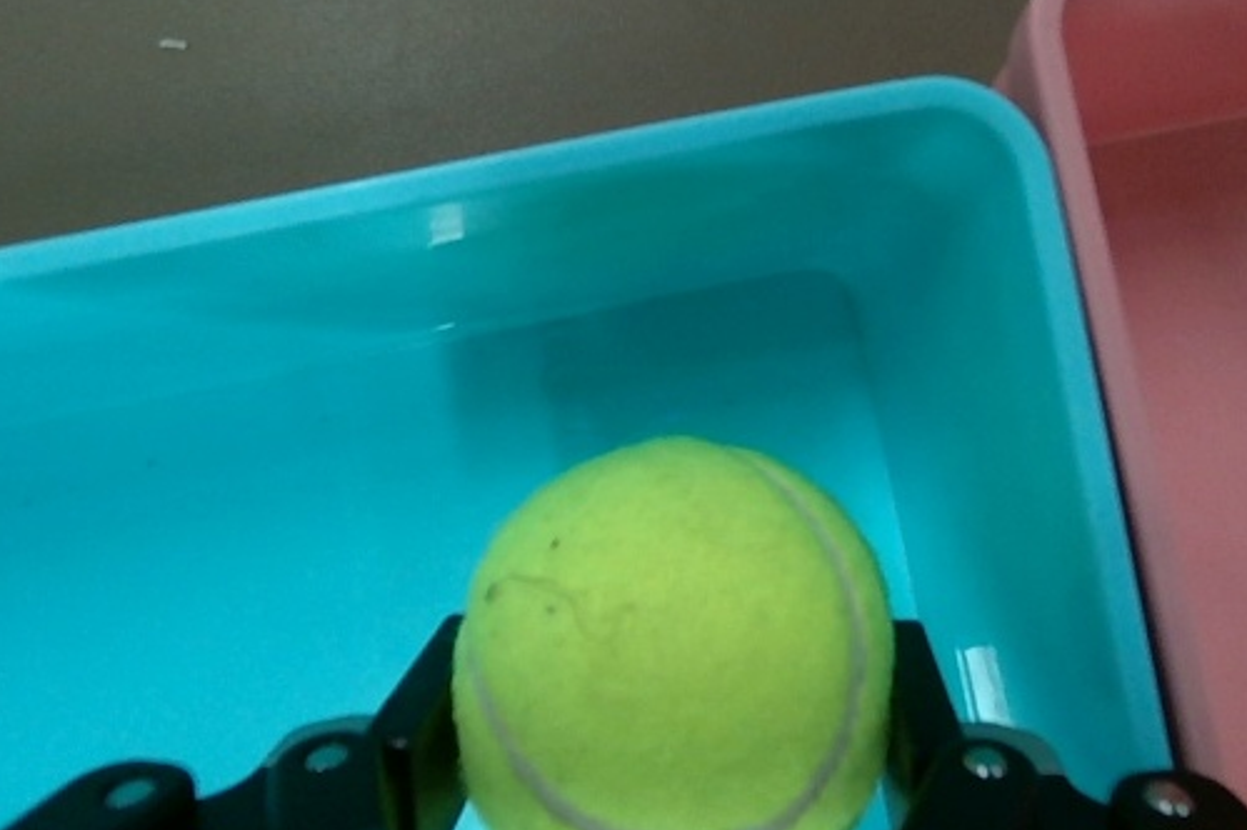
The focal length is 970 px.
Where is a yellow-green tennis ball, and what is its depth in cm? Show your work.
Pixel: (673, 661)
Edge pixels: (456, 673), (890, 673)
Size in the image = 890 - 456 = 434 px
True size ≈ 5.9 cm
Depth = focal length × true size / size in the image = 970 × 5.9 / 434 = 13.2 cm
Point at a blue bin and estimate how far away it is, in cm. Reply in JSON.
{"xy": [251, 428], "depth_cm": 21.2}
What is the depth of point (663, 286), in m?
0.21
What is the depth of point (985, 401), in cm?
15.0
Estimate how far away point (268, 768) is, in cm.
11.0
